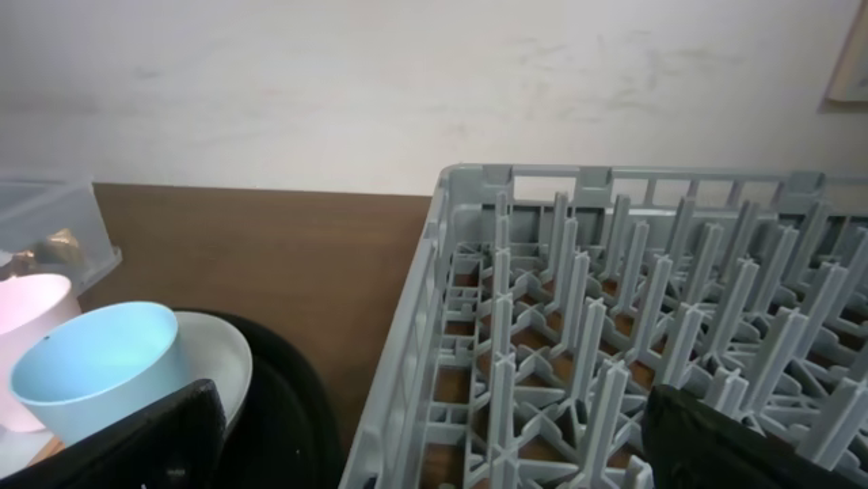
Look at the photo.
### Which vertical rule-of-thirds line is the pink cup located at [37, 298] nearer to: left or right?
left

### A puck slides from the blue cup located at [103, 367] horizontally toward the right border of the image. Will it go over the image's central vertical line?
yes

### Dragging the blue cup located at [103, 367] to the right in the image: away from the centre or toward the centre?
toward the centre

